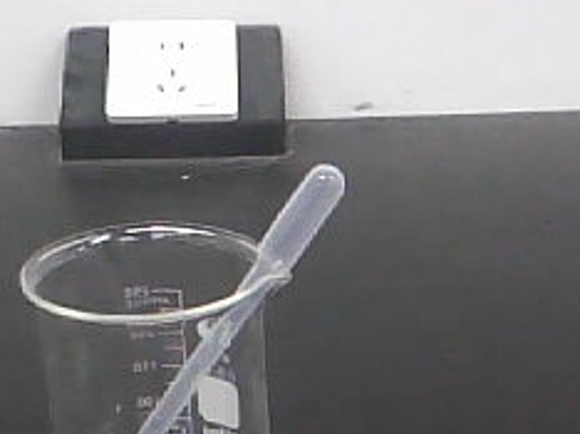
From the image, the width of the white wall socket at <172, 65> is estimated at 8.5 centimetres.
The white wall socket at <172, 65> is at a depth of 83.1 centimetres.
